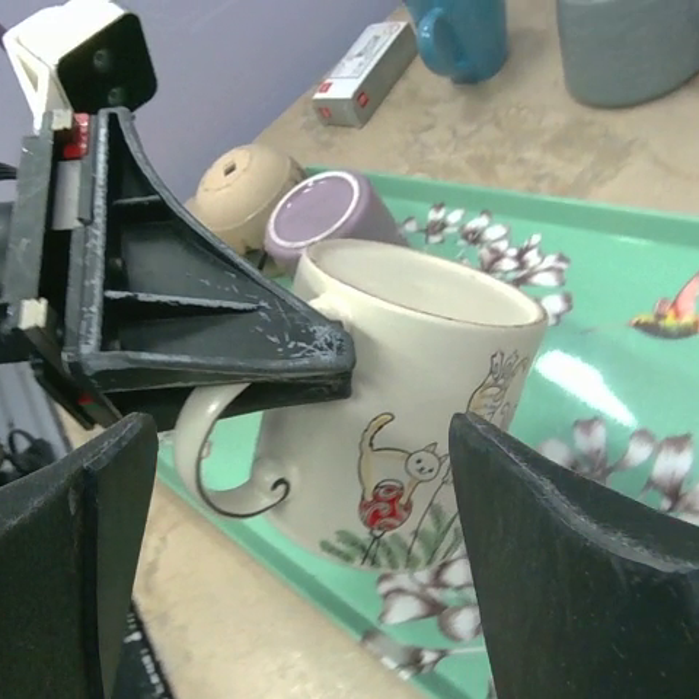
Q: Scanning sideways across the image, starting from which edge, left or right, would the grey speckled mug seen at (634,42) turn up sooner?
A: Right.
Q: Is the green floral tray seen at (685,299) closer to the image's left edge than to its right edge?
A: No.
